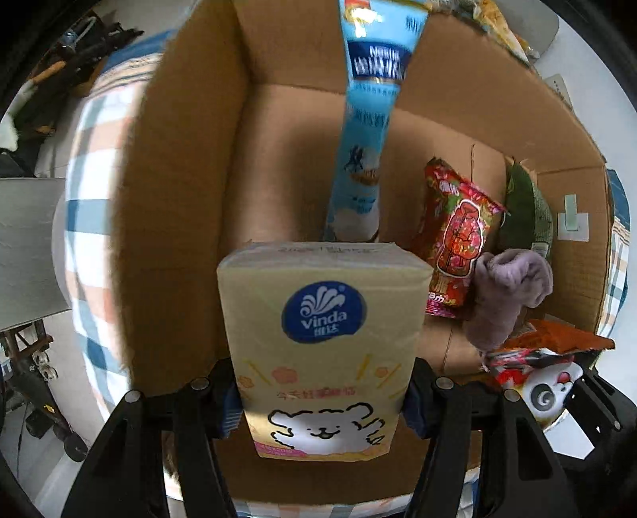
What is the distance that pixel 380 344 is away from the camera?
0.241 feet

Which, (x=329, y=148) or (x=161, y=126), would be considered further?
(x=329, y=148)

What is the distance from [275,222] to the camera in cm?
16.6

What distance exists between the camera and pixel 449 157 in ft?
0.572

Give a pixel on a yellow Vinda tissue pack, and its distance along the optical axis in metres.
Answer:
(322, 343), 0.073 metres

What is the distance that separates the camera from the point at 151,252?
83 mm

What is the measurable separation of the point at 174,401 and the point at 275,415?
3.9 cm

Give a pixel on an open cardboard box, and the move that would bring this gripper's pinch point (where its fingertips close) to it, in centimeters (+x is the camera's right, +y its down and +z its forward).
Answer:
[178,199], offset (-6.7, -6.9, -3.1)

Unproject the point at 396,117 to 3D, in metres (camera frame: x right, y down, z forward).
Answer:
(0.062, -0.125, 0.164)

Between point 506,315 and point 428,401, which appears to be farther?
point 506,315

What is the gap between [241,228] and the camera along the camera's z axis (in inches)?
6.43

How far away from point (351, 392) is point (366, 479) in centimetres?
8.2

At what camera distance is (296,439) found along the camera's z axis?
86 millimetres

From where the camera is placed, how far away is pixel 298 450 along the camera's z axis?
0.089m

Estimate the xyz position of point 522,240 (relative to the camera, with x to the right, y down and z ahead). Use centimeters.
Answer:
(17.7, -2.7, 15.8)

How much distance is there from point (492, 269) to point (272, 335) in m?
0.151

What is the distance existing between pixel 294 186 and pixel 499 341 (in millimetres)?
201

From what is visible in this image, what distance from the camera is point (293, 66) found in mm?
121

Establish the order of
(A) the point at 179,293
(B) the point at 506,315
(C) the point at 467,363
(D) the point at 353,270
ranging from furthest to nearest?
(C) the point at 467,363, (B) the point at 506,315, (A) the point at 179,293, (D) the point at 353,270
